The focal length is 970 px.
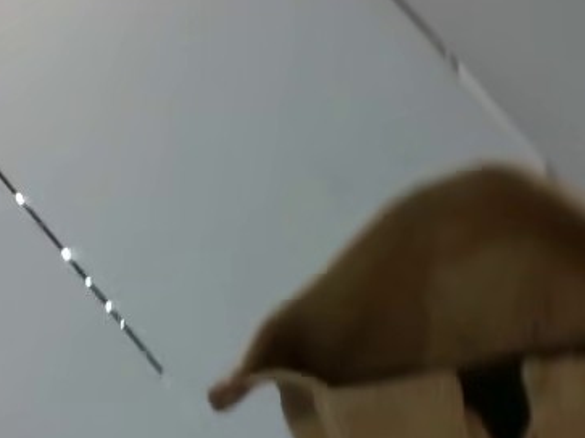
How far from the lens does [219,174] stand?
92.6 centimetres

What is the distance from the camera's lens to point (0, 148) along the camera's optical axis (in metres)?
0.904

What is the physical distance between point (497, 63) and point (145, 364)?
0.443 m

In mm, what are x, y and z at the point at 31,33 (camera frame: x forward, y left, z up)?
(942, 248, 176)

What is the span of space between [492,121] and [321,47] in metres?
0.184

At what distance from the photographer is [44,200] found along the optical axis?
0.896 meters

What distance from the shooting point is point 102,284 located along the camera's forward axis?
2.891ft

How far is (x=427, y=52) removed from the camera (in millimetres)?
988

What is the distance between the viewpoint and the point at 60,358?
85.6 cm

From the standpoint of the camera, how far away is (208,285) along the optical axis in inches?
35.22

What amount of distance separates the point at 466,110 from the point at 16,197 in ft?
1.444

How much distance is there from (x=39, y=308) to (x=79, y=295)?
3.7 centimetres

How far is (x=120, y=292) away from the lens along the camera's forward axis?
881mm

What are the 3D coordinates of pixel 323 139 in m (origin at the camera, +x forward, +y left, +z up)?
(0.950, -0.030, 0.077)

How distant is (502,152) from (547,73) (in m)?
0.087

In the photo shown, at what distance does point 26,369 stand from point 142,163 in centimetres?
21.7

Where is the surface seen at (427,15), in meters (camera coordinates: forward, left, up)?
(0.988, -0.134, 0.202)

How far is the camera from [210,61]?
957 millimetres
